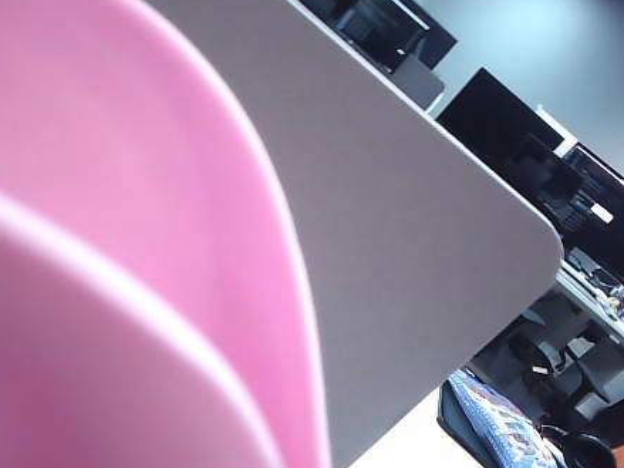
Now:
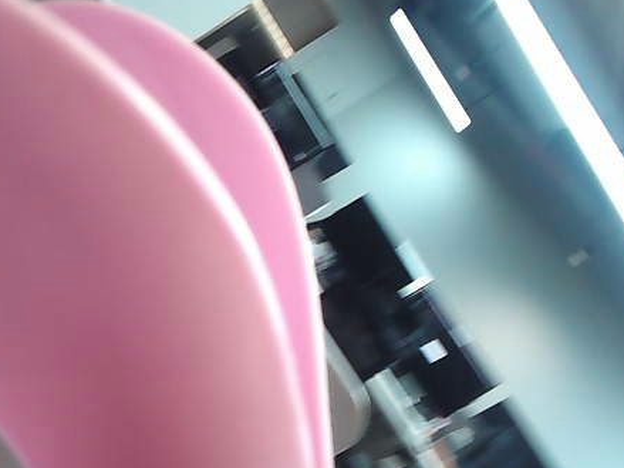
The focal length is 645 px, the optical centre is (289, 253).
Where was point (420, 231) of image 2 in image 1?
[547, 92]
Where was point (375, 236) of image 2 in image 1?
[511, 105]
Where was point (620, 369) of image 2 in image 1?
out of view
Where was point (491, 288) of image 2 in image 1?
out of view
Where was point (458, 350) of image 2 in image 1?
out of view
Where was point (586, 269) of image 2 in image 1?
out of view
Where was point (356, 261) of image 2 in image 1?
[493, 139]
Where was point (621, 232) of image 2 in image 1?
out of view
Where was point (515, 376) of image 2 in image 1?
out of view
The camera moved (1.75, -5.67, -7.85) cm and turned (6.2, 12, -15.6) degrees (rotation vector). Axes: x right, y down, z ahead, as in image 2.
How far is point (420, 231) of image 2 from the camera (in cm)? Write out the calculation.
In image 1: (547, 92)
Lens distortion: small
Corrected for the turn = (547, 92) rotated by (-6.2, -12, 15.6) degrees = (421, 223)
Parallax in y = 223 − 231 = -8 px, too small to triangulate
Estimated depth ≈ 533.8 cm
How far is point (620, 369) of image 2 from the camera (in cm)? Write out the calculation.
In image 1: out of view, so can't triangulate
Estimated depth ≈ 450.9 cm
